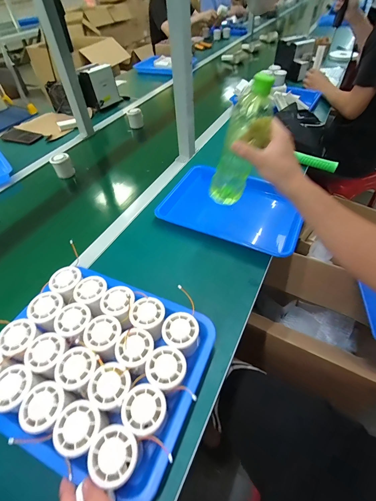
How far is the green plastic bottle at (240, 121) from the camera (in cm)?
46.3
